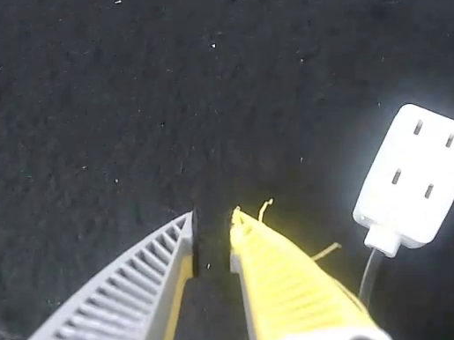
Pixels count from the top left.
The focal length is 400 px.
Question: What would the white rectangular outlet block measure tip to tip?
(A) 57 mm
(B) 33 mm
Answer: A

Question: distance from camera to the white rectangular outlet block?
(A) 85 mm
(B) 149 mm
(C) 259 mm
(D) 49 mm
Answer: B

